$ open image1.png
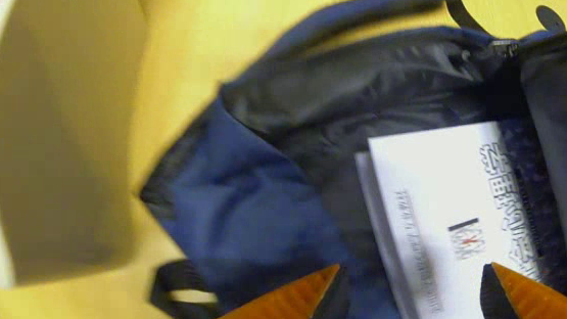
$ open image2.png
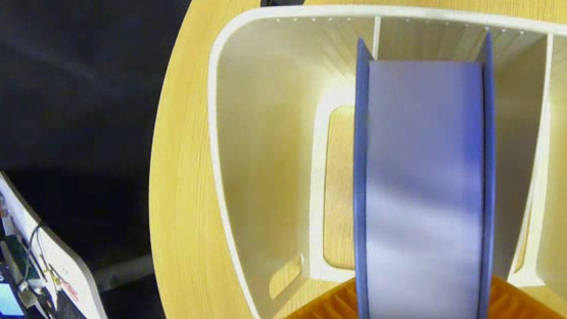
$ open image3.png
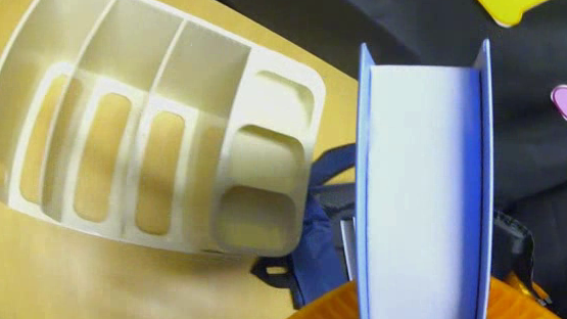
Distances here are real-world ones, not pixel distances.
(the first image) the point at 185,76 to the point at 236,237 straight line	5.5 inches.
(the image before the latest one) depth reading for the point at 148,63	26.8 inches.
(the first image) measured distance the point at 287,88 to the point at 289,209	3.2 inches.
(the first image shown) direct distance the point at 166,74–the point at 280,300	8.1 inches.
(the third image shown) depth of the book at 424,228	3.9 inches.
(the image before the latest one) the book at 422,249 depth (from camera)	3.7 inches.
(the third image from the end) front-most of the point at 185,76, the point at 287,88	The point at 287,88.
